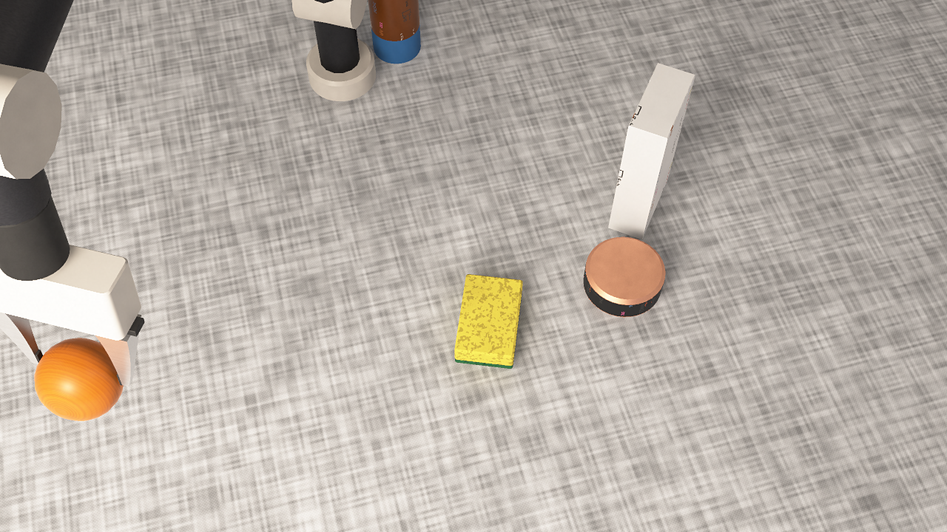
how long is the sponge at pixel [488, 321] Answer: Around 97 mm
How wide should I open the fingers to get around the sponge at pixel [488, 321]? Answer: Around 60 mm
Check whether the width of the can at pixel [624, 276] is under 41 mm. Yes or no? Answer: No
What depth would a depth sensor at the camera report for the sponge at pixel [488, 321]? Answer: Around 1106 mm
